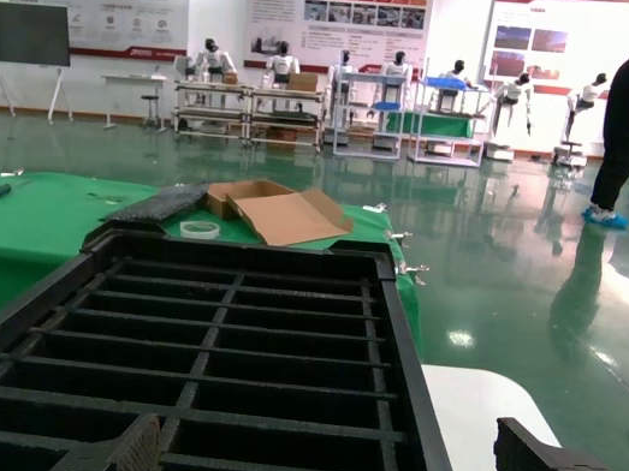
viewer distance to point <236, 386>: 34 cm
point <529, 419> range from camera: 55 cm
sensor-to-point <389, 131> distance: 643 cm
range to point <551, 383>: 208 cm
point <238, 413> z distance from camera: 34 cm
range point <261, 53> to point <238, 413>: 702 cm
